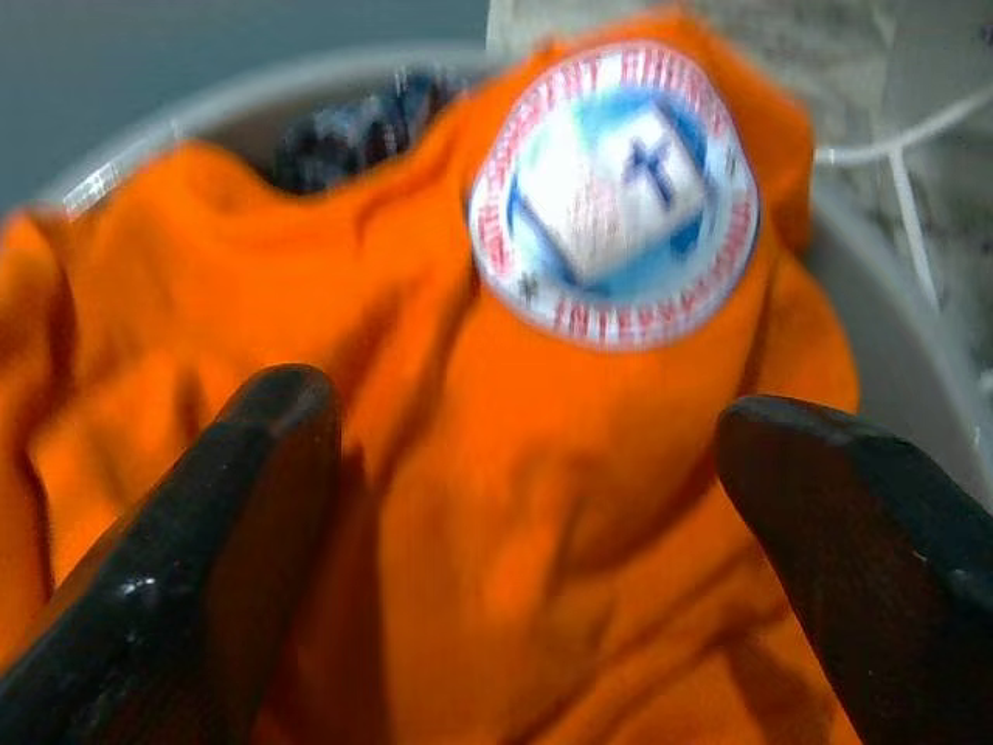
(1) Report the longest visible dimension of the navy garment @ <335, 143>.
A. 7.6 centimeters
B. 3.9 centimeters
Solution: A
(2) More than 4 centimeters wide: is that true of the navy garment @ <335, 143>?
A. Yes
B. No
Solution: B
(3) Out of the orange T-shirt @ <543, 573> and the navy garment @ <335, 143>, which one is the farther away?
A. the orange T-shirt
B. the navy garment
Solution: B
